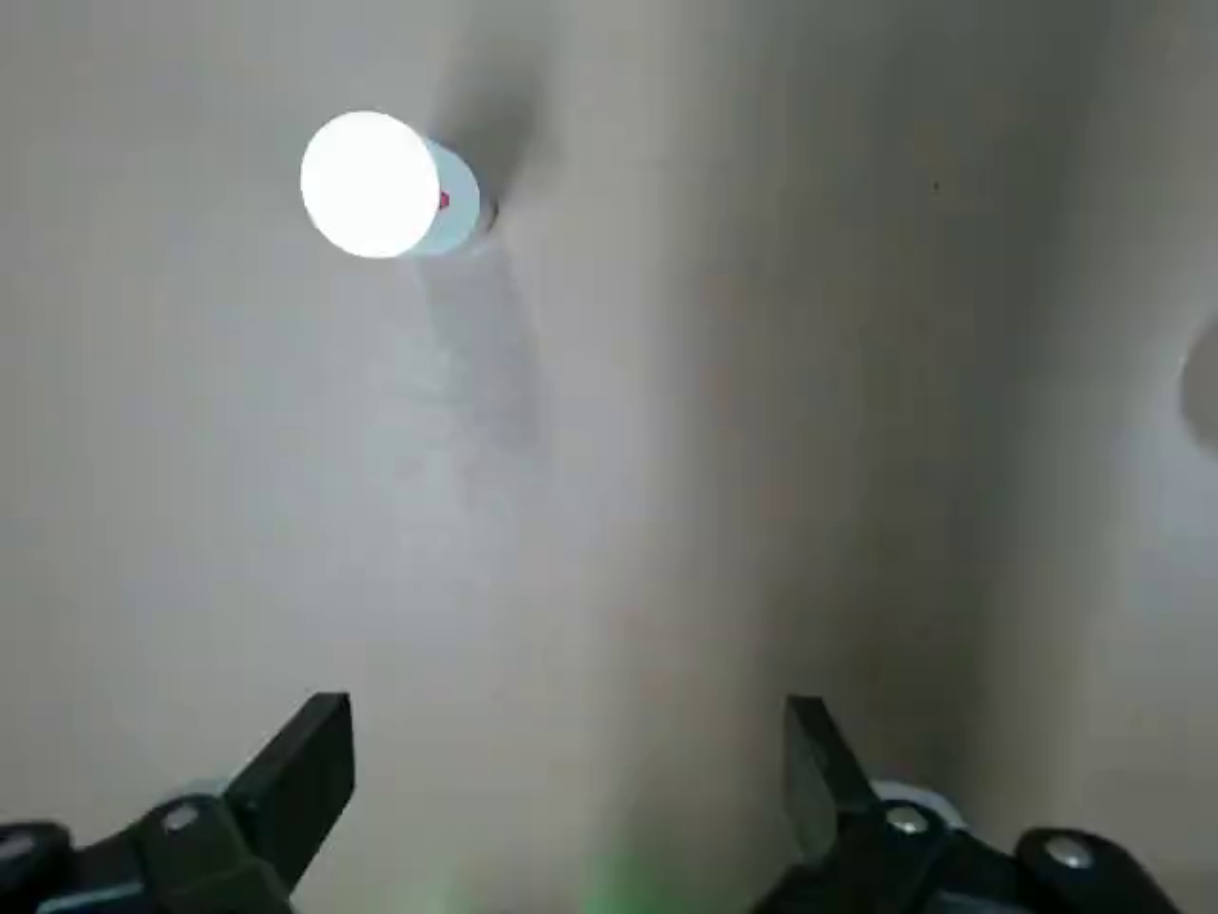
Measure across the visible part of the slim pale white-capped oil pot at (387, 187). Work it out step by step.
Actual size: about 5.9 cm
Edges: (356, 256), (425, 136)
Size in pixels = sqrt((425 - 356)^2 + (256 - 136)^2) = 138 px
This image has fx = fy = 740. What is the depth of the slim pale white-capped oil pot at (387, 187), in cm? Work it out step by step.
Distance from the camera = focal length * actual size / size in pixels = 740 * 5.9 / 138 = 31.6 cm
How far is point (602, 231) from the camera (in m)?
0.489
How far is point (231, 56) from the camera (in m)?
0.455
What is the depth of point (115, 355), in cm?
50.5
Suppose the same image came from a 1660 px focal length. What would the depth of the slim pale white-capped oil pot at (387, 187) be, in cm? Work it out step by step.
Distance from the camera = focal length * actual size / size in pixels = 1660 * 5.9 / 138 = 71.0 cm
